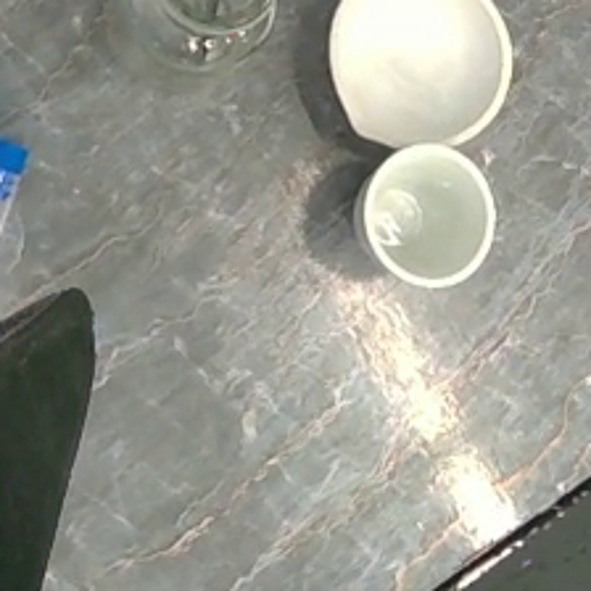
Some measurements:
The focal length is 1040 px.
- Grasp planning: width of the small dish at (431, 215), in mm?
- 46 mm
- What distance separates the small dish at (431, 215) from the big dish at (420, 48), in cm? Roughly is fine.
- Estimated: 6 cm.
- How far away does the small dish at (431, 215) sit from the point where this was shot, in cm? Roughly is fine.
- It's roughly 34 cm from the lens.
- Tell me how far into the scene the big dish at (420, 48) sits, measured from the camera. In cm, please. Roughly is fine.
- Roughly 36 cm from the viewpoint.
